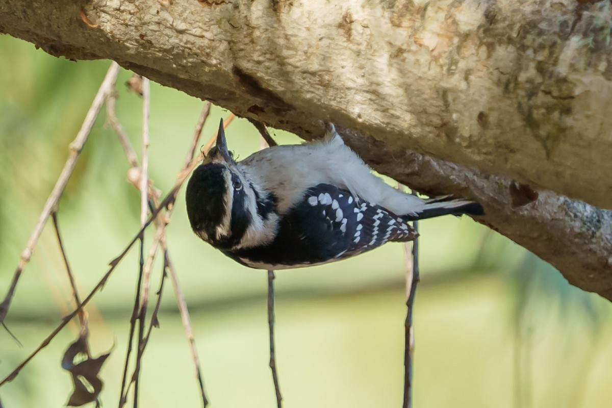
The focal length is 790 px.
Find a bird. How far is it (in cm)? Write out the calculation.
Pixel: (303, 205)
Edges: (185, 200), (481, 212)
Span in the image = sqrt((481 - 185)^2 + (212 - 200)^2) = 296 px
Actual span: about 14.5 cm
Depth = focal length * actual span / span in the image = 790 * 14.5 / 296 = 38.7 cm
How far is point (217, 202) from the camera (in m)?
0.35
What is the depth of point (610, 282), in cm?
39.7
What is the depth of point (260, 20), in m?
0.29
